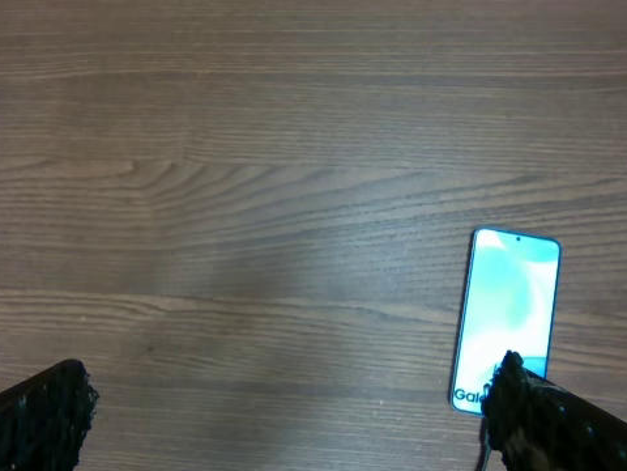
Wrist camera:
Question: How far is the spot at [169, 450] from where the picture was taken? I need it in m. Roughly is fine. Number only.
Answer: 0.36

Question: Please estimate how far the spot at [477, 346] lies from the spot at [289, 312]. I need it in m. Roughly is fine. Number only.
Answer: 0.16

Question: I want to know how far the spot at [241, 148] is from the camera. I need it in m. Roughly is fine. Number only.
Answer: 0.39

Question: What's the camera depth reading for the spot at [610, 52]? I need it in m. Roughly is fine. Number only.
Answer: 0.40

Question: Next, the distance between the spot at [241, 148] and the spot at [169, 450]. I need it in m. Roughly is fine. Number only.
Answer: 0.27

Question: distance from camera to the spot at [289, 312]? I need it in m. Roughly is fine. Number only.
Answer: 0.37

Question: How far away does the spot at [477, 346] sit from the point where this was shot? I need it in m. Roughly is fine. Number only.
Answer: 0.36

